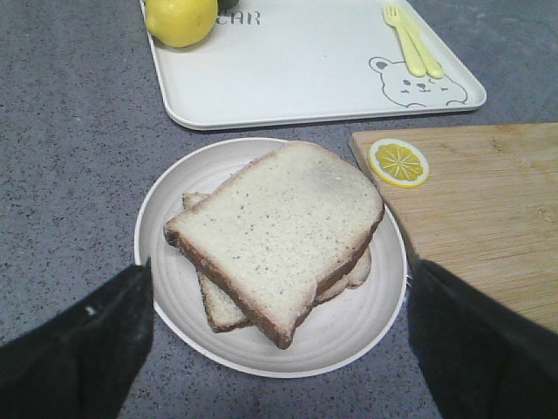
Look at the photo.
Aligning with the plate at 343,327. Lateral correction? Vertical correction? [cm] 4.8cm to the right and 12.4cm down.
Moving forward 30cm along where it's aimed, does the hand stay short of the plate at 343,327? No.
